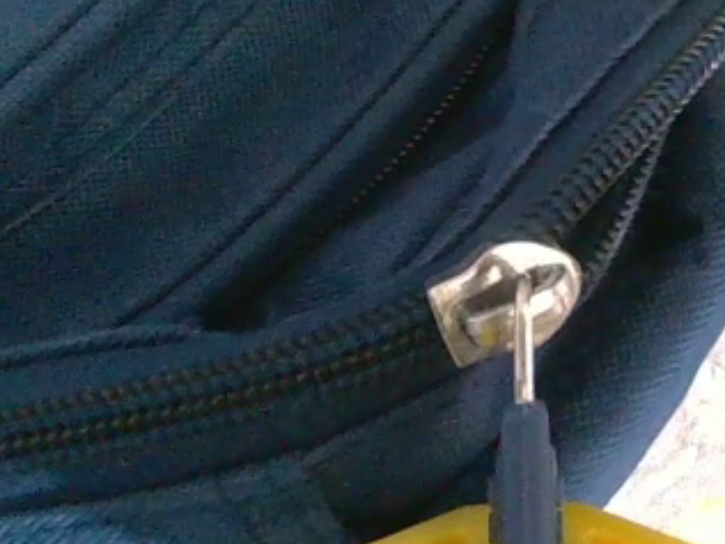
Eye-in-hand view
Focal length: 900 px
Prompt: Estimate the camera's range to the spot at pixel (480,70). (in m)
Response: 0.128 metres

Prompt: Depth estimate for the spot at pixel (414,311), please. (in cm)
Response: 9.6 centimetres

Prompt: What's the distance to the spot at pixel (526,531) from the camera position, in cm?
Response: 7.2 centimetres

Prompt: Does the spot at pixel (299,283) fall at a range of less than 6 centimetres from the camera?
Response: No

